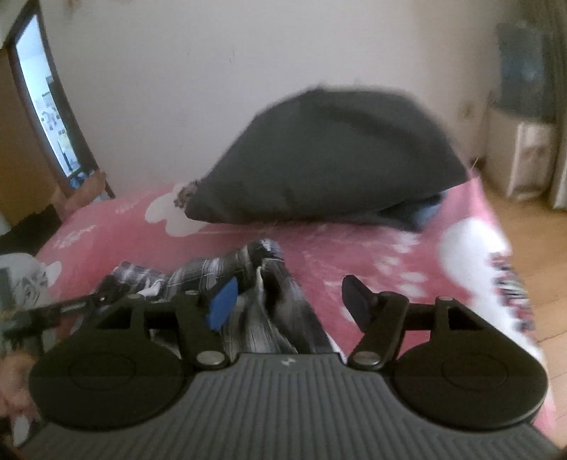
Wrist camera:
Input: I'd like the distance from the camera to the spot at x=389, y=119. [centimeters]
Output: Around 24.9 centimeters.
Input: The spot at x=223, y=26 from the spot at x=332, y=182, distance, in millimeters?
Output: Around 1103 millimeters.
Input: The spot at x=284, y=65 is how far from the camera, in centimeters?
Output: Around 98.2 centimeters.
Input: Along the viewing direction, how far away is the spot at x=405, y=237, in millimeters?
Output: Around 245 millimeters.
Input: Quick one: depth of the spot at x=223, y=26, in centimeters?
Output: Around 88.9 centimeters.
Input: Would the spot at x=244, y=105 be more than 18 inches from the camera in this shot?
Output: Yes.
